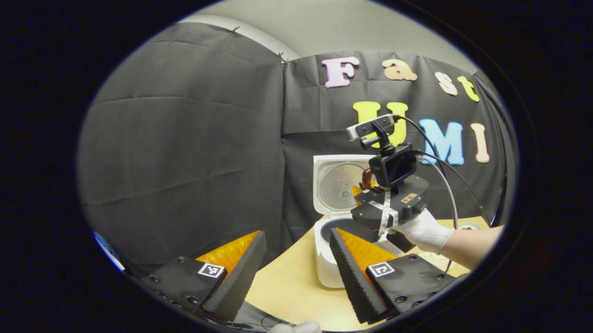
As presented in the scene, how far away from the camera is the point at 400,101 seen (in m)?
0.722

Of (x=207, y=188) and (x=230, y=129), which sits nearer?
(x=207, y=188)

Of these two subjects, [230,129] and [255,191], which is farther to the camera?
[255,191]

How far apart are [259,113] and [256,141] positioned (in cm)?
22.4

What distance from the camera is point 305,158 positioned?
1052mm

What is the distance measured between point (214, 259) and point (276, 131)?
1034mm

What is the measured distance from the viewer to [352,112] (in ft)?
2.934

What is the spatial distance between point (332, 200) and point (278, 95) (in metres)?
0.973

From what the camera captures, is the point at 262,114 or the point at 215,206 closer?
the point at 215,206

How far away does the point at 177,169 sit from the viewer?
48.2cm

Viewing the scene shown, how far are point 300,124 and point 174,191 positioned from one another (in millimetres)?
946

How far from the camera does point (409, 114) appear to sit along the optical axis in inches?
27.70

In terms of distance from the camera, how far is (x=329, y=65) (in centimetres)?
91.5

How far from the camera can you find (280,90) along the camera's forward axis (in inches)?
41.45

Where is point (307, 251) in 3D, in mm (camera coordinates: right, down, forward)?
(44, 395, 527)

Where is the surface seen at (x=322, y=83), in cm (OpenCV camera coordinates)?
(19.7, -75.7, 95.9)

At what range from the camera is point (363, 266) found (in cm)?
7.0
